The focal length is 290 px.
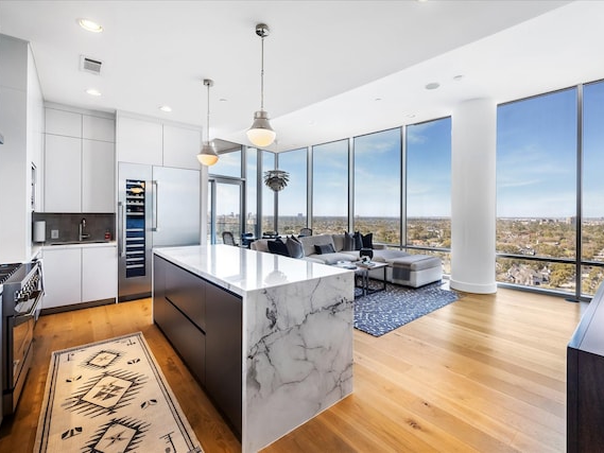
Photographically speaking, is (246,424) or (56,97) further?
(56,97)

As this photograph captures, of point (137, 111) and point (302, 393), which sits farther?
point (137, 111)

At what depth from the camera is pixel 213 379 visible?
1.98m

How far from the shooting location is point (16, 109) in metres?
2.81

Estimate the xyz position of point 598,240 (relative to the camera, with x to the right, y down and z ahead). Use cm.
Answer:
(427, 20, 408)

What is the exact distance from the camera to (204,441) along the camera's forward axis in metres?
1.70

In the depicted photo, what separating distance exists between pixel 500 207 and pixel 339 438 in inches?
194

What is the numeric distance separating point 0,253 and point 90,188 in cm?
189

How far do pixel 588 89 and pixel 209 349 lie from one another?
597 centimetres

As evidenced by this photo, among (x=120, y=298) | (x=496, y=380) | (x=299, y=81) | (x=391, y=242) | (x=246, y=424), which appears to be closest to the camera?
(x=246, y=424)

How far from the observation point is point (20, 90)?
2.83m

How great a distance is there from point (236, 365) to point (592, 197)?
5.32 m

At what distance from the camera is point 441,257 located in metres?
5.86

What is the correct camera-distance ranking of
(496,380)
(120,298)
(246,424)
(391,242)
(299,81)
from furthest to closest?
(391,242)
(120,298)
(299,81)
(496,380)
(246,424)

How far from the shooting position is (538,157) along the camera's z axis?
15.0 feet

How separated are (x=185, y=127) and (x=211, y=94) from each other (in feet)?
4.66

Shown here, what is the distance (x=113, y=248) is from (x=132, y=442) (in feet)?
11.0

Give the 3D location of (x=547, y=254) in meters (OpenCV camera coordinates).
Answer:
(3.93, 0.44, 4.55)

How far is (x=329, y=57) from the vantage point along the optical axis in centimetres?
296

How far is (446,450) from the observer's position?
63.7 inches

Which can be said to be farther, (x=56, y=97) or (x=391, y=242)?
(x=391, y=242)

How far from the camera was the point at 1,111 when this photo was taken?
275cm

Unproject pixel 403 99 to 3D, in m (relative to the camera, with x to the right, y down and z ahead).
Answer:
(1.67, -2.08, 4.71)
